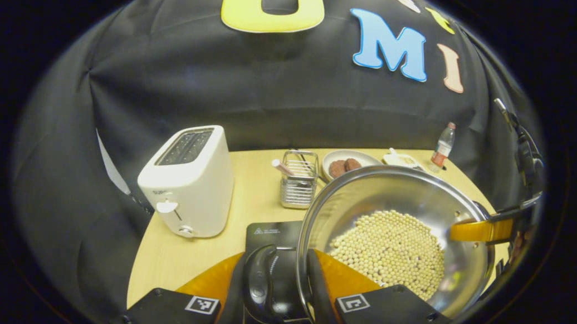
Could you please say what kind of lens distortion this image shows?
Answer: Fisheye distortion with dark, rounded edges
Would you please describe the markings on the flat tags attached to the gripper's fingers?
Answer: Black and white square marker patterns
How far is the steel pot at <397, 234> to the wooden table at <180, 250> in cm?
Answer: 40.2
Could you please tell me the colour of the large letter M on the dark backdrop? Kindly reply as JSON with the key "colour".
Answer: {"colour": "blue"}
